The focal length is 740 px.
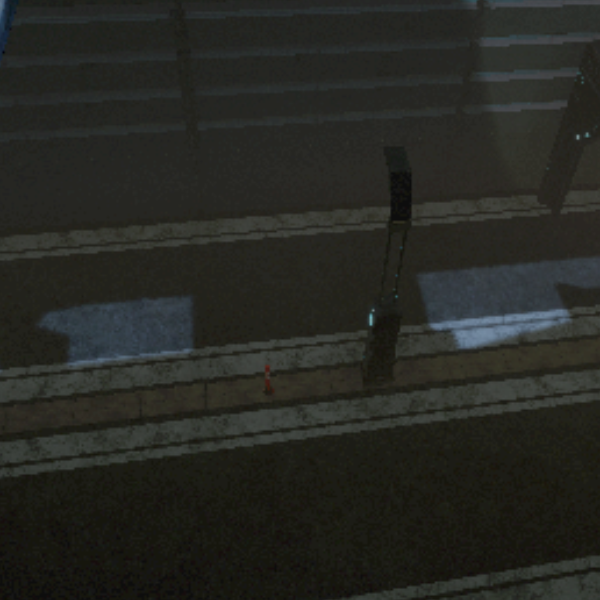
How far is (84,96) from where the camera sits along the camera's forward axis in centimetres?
1489

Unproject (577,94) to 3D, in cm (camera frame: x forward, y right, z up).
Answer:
(1552, 620, 457)

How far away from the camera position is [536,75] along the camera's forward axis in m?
15.5

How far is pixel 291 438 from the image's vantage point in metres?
15.2

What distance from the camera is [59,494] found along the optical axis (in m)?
14.7

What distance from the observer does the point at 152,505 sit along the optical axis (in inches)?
573

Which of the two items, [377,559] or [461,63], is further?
[461,63]

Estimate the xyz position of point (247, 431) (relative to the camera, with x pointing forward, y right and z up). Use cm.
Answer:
(1531, -93, -236)

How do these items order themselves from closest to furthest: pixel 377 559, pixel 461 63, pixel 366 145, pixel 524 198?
1. pixel 377 559
2. pixel 461 63
3. pixel 366 145
4. pixel 524 198

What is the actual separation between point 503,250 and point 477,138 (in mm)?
2790

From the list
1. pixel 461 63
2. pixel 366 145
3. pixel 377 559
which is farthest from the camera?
pixel 366 145

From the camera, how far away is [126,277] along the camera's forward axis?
56.9 ft

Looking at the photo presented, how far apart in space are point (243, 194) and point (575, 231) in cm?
832

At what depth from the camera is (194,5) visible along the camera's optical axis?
44.6 feet

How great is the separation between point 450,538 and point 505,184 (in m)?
8.80

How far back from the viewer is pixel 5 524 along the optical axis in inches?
568

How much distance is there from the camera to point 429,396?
15.7 metres

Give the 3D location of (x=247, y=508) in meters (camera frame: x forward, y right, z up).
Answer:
(14.51, -0.85, -3.54)

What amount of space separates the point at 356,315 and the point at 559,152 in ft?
20.5

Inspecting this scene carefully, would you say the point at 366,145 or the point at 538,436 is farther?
the point at 366,145

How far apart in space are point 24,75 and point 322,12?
5850 millimetres

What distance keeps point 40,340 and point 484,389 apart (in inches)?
365
